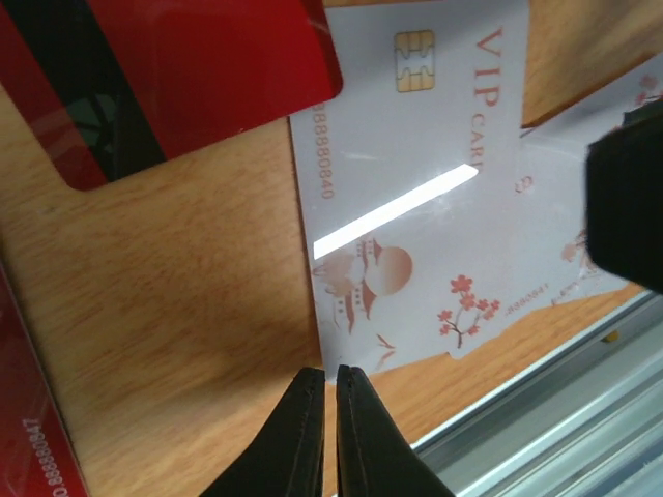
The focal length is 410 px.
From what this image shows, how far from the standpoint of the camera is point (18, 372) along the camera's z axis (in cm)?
7.9

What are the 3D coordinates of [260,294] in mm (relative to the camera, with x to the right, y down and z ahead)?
(-15, 11, 91)

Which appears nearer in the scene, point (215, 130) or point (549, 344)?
point (215, 130)

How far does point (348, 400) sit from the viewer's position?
8.0cm

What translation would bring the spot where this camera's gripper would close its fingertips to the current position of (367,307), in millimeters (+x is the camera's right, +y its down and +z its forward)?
(9, -18, 6)

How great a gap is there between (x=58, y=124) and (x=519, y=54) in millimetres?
93

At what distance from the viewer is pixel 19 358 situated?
78 millimetres

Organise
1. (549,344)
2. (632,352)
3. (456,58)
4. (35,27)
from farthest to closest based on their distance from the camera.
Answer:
(632,352)
(549,344)
(456,58)
(35,27)

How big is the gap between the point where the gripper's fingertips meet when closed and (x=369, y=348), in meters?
0.017

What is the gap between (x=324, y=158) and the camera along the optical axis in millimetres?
83

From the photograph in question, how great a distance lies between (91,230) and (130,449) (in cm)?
5.5

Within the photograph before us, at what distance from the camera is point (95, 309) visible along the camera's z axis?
0.080 metres

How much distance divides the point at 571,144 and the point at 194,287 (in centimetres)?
9.9

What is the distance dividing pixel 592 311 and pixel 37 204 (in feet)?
0.519

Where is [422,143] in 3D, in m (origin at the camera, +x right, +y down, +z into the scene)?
(0.021, -0.023, 0.089)

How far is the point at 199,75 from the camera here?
0.070 meters

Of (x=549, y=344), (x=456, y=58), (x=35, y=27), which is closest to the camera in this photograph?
(x=35, y=27)

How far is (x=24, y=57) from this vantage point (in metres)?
0.061

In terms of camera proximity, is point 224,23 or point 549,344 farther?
point 549,344

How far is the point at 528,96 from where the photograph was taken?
9.5cm

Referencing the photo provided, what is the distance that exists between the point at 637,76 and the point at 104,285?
5.29 inches

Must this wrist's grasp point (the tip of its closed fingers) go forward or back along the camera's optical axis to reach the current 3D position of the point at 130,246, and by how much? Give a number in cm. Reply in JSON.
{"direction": "back", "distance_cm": 1.8}

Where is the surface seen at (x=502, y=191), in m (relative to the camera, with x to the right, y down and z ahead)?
(0.044, -0.014, 0.102)

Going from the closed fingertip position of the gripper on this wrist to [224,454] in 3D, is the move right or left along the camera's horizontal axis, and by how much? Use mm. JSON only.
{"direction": "left", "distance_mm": 28}

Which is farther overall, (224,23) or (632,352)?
(632,352)

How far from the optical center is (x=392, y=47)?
7.9 centimetres
